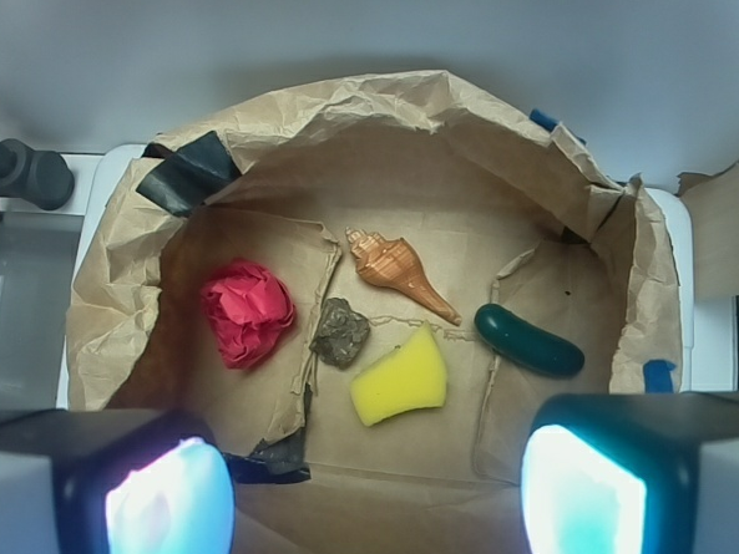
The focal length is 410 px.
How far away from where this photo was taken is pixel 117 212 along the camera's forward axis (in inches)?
6.14

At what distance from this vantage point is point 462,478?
237 mm

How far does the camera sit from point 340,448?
0.241m

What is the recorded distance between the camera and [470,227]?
0.870ft

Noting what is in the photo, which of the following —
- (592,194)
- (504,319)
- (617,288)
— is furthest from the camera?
(504,319)

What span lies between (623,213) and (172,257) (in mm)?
245

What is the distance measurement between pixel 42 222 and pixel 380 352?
0.884 feet

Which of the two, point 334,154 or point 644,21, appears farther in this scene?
point 334,154

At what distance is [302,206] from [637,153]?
0.210 metres

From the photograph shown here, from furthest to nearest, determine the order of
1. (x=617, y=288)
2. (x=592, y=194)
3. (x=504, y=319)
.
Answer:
(x=504, y=319) > (x=617, y=288) > (x=592, y=194)

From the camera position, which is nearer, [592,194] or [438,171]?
[592,194]

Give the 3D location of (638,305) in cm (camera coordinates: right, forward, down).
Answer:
(9.9, 14.9, 1.0)

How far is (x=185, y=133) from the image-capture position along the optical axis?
165mm

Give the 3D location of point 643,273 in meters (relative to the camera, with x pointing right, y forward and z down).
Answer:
(0.101, 0.149, -0.002)

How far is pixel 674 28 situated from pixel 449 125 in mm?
101

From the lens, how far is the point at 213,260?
10.33 inches

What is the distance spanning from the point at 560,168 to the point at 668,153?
0.128 metres

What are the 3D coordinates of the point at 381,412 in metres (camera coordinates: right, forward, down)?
(0.007, 0.219, 0.073)

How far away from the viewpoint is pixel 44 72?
0.215 m

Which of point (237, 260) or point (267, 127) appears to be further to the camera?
point (237, 260)

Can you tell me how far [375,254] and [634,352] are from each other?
136mm

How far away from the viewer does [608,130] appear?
22.8cm

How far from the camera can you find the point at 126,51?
0.200 m
